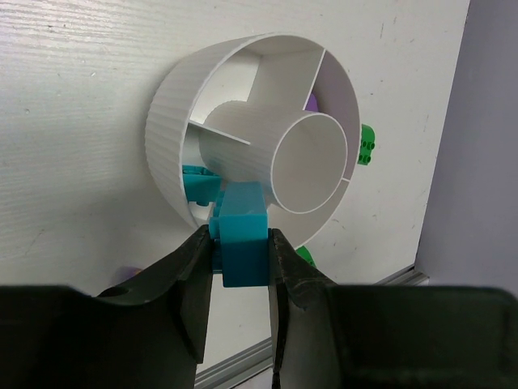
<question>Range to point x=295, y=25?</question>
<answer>The camera sees point x=295, y=25 at a depth of 11.5 in.</answer>
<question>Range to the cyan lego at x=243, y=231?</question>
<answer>The camera sees the cyan lego at x=243, y=231 at a depth of 5.0 in.</answer>
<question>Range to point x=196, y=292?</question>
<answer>The camera sees point x=196, y=292 at a depth of 3.8 in.</answer>
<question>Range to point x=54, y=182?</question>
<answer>The camera sees point x=54, y=182 at a depth of 8.7 in.</answer>
